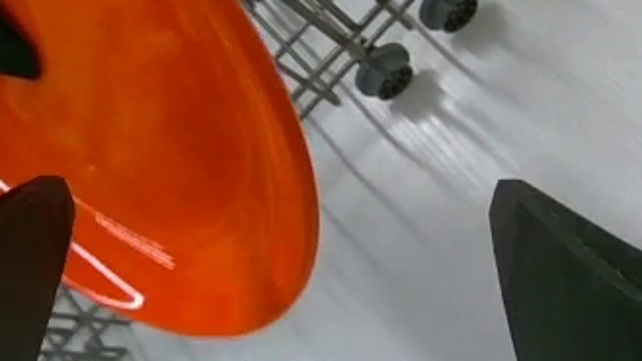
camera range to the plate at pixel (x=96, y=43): 177 mm
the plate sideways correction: left: 43 mm
